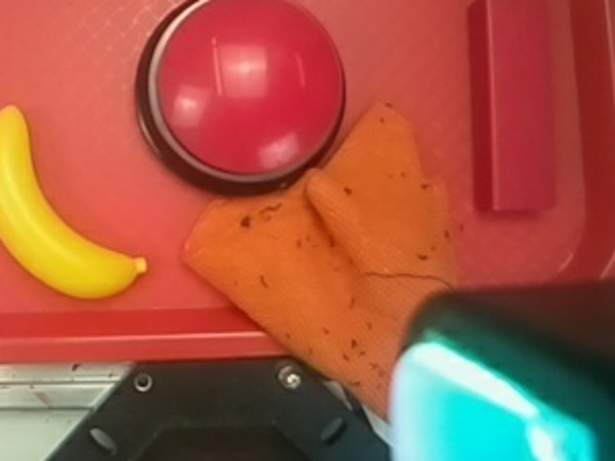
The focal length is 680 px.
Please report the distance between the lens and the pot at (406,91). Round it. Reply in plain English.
I don't see a pot.
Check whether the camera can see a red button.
Yes
